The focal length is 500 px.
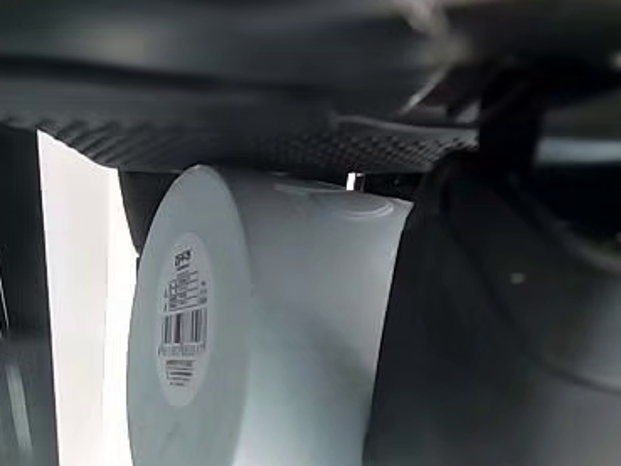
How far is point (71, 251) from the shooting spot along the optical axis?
1.047 feet

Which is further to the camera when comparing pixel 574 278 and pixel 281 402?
pixel 281 402

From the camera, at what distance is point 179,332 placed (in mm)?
82

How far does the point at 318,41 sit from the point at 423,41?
0.010m

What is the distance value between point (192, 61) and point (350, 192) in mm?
43

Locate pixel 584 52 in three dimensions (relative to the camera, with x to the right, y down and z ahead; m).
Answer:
(0.027, -0.017, 0.054)

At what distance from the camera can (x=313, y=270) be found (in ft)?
0.240

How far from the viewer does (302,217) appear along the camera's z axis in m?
0.078

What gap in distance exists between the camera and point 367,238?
0.080 m

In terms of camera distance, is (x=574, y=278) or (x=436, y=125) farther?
(x=436, y=125)

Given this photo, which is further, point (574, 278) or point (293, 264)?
point (293, 264)

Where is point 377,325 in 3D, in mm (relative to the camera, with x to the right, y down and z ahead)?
(10, 14, 73)

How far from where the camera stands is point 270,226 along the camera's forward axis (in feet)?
0.245

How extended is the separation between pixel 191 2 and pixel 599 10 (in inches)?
1.46

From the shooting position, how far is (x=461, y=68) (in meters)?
0.056

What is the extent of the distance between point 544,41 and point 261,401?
5.2 cm

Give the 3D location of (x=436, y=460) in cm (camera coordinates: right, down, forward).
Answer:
(1.5, 2.6, 5.6)

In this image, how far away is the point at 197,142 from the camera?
81 mm

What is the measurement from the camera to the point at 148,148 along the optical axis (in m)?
0.082

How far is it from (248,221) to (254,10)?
3.2 cm

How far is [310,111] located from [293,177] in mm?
34
